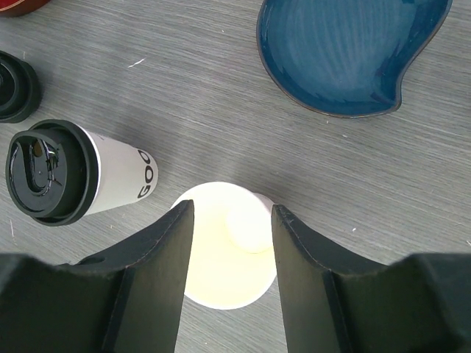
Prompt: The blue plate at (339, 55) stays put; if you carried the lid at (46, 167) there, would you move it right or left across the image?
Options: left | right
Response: right

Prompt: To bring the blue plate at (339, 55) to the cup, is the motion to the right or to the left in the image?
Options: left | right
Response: left

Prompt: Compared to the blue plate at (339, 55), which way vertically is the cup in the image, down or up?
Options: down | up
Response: down

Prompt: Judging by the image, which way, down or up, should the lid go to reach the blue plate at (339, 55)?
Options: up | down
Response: up

